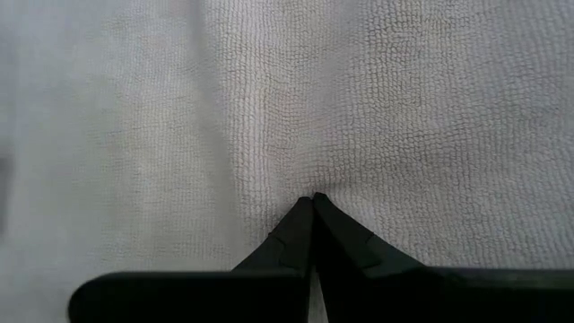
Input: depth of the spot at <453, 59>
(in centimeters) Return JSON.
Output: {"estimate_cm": 9.4}
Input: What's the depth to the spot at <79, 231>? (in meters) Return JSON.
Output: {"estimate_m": 0.118}
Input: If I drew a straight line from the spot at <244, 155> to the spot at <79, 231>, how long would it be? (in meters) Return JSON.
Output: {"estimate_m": 0.077}
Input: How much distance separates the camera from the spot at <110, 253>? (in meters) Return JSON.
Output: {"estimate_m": 0.115}
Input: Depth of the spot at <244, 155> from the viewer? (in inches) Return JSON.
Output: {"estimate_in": 4.2}
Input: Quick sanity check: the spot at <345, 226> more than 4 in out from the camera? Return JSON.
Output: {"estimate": false}
